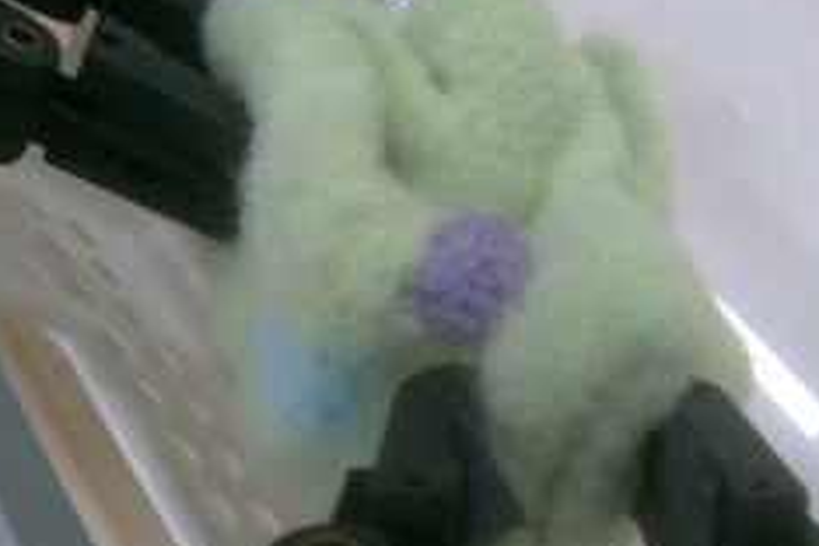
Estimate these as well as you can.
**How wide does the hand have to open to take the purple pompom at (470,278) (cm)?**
1.2 centimeters

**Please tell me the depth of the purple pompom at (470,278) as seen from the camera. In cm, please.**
8.5 centimeters

